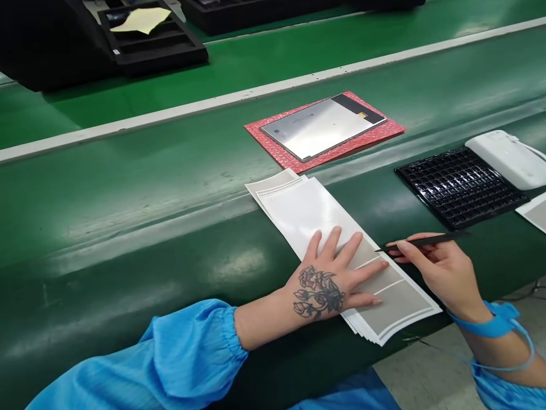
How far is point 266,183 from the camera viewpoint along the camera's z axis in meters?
0.328

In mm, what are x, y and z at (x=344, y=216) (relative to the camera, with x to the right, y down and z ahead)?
(114, 23, 313)

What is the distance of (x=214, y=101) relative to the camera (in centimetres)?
44.6

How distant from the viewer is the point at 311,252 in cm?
29.0

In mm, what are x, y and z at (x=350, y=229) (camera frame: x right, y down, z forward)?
(121, 50, 308)

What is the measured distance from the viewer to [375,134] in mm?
386

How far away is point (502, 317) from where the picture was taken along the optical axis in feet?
0.743

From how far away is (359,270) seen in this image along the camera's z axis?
264 mm

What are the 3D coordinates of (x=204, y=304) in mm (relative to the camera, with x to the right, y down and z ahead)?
(-84, 162, 258)

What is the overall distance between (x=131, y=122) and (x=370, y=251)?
0.581 m

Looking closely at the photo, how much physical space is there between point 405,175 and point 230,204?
1.030 ft

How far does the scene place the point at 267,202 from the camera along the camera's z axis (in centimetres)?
31.6

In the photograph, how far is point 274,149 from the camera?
0.384m

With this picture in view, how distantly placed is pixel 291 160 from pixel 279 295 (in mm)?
284

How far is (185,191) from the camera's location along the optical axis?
0.368 metres

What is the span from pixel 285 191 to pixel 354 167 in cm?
14.4

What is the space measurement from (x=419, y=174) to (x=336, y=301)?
305 millimetres
